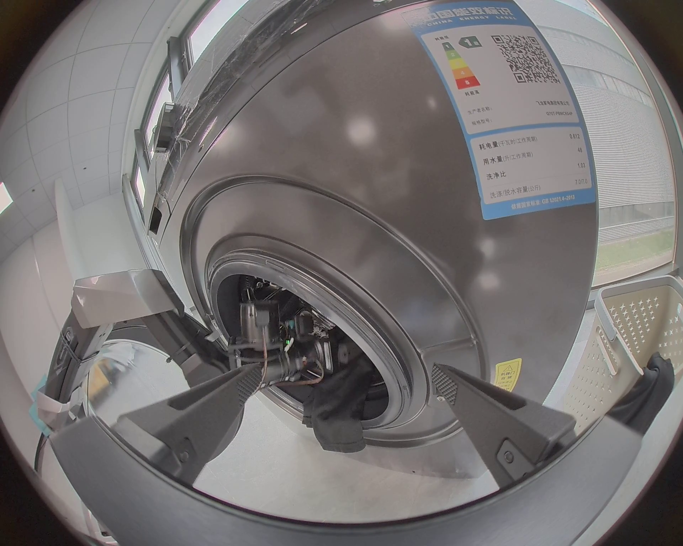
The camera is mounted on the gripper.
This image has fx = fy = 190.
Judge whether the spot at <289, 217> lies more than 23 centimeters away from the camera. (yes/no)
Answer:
No.
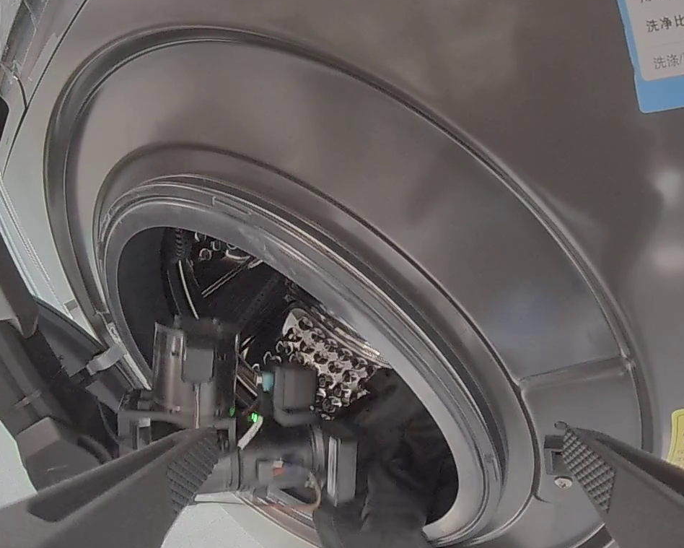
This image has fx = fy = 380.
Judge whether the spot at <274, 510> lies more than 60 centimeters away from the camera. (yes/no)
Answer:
No.
